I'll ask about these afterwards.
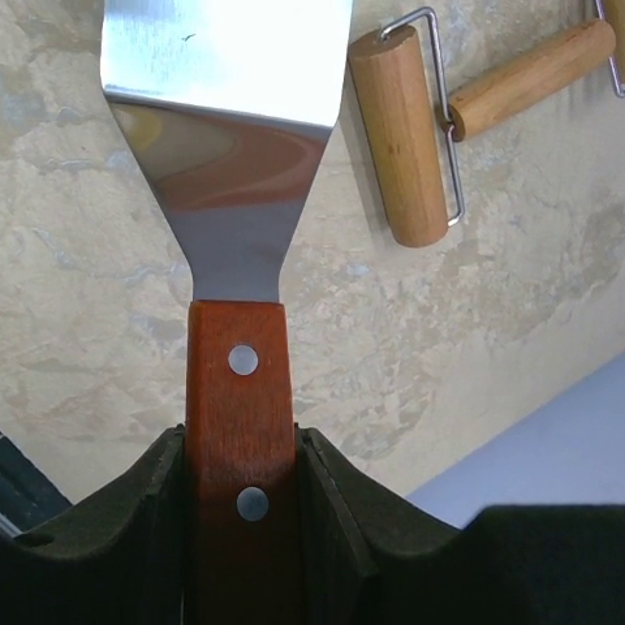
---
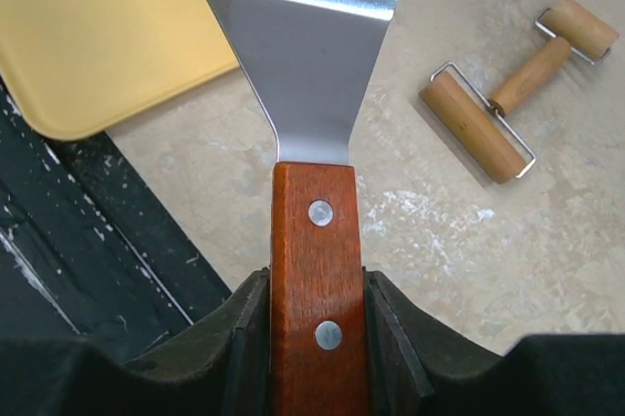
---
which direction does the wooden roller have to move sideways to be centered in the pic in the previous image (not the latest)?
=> Left.
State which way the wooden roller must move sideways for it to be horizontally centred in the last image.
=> Left.
